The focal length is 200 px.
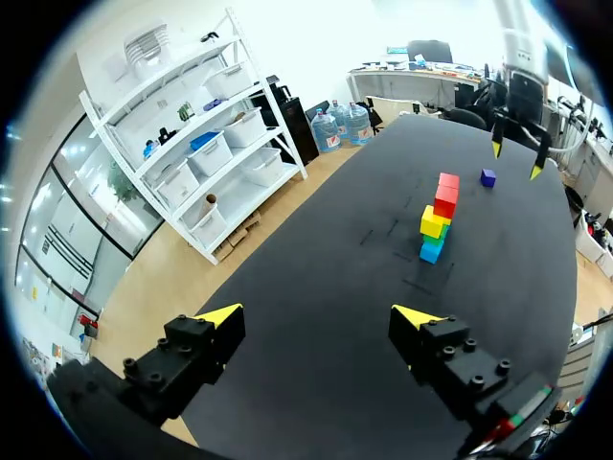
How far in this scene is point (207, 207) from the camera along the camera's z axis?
4.106ft

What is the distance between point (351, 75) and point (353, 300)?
2609mm

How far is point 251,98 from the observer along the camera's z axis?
4.641 ft

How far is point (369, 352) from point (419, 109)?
4.479 feet

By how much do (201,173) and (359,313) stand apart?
142.0 cm

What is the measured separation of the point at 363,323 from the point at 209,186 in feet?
4.26

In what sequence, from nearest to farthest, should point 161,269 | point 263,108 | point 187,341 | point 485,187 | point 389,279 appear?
point 187,341 < point 389,279 < point 485,187 < point 263,108 < point 161,269

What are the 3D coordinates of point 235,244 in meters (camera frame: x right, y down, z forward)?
(-0.632, 0.083, 1.498)

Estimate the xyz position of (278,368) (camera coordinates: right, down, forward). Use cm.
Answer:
(-5.7, 20.4, 25.4)

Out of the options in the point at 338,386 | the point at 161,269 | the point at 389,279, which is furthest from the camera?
the point at 161,269

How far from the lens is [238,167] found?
63.35 inches

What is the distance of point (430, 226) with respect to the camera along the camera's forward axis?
244mm

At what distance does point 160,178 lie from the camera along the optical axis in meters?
1.04

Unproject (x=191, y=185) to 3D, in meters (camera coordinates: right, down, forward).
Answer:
(-0.821, -0.322, 1.121)

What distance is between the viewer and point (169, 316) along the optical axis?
1.25 m

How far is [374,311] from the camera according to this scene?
10.73 inches

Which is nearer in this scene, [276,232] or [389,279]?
[389,279]

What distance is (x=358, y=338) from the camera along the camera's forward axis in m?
0.26

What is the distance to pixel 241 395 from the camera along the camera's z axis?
231 millimetres

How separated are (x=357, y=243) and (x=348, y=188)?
6.31 inches

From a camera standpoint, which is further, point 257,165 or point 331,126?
point 331,126

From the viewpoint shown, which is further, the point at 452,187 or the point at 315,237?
the point at 315,237

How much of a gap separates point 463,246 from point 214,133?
5.017 ft
